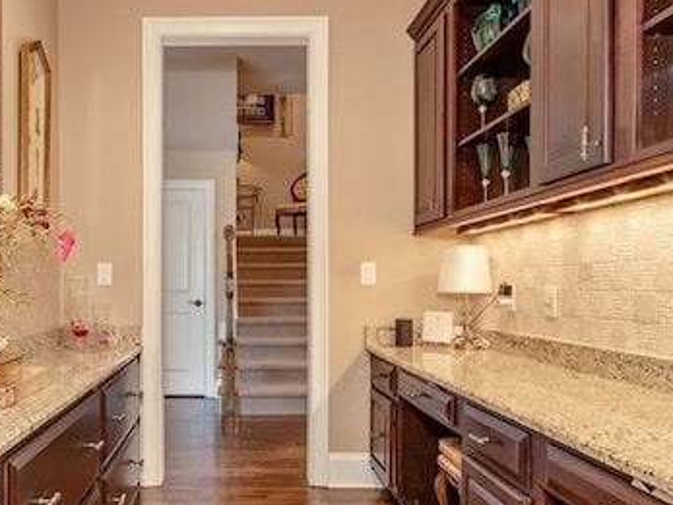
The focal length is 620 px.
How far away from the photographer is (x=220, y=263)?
20.9ft

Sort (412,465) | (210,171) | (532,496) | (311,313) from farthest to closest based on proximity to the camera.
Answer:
(210,171)
(311,313)
(412,465)
(532,496)

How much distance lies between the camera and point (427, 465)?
9.59 feet

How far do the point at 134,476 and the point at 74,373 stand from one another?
3.23 ft

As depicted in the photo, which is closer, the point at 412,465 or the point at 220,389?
the point at 412,465

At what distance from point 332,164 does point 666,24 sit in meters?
1.96

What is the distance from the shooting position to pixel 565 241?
2.62 m

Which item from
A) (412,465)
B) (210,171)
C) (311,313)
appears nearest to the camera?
(412,465)

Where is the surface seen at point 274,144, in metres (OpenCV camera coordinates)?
(-1.00, -1.67, 9.75)

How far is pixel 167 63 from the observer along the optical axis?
5442 mm

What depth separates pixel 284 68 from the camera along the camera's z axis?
19.9 ft

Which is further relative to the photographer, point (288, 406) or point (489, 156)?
point (288, 406)

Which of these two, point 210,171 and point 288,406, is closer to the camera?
point 288,406

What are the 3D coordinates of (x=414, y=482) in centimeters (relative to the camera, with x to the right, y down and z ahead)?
(35, 107, 292)

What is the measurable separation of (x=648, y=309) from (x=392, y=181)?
66.8 inches

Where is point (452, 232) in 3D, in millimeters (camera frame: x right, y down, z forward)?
(601, -102, 3447)

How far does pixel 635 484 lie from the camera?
49.7 inches

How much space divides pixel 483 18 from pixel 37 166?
6.99 ft

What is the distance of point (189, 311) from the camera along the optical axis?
6.20m

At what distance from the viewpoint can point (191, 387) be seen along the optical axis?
6.05m

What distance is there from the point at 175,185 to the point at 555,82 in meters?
4.85

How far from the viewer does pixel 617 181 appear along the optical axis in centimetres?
183

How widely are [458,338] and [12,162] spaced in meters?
2.29
